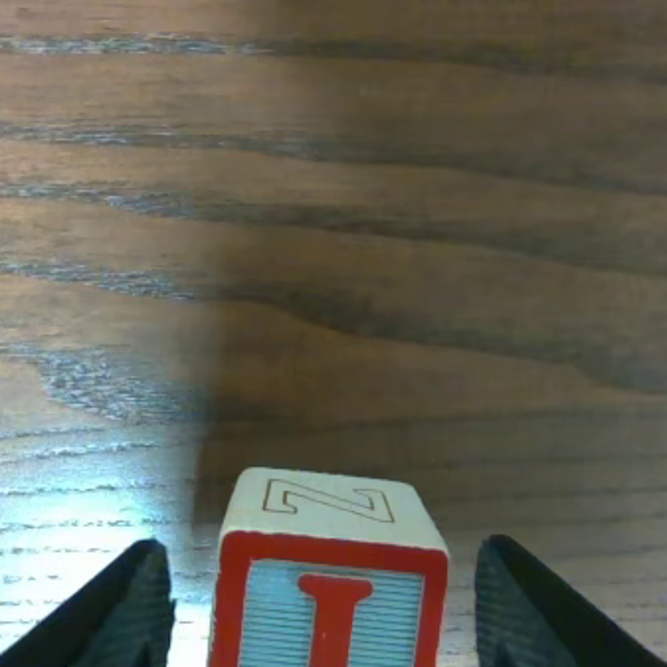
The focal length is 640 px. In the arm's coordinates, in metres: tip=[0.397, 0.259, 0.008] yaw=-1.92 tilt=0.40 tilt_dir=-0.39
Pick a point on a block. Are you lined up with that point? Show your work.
Block: pixel (327, 620)
Going straight down, the gripper lands at: (313, 589)
Offset right in the picture ≈ 0.002 m
Offset up in the picture ≈ 0.002 m
Picture right, in the arm's axes = (cos(yaw), sin(yaw)) = (cos(-1.92), sin(-1.92)) = (-0.342, -0.940)
Picture up, in the arm's axes = (-sin(yaw), cos(yaw)) = (0.940, -0.342)
Move = offset right * picture right + offset up * picture up = 0.002 * (-0.342, -0.940) + 0.002 * (0.940, -0.342) = (0.001, -0.003) m
Target = tip + move = (0.397, 0.259) + (0.001, -0.003) = (0.398, 0.256) m
Length of the move = sqrt(0.001^2 + (-0.003)^2) = 0.003 m
Lined up (within 0.02 m)? 0.003 < 0.02, so yes
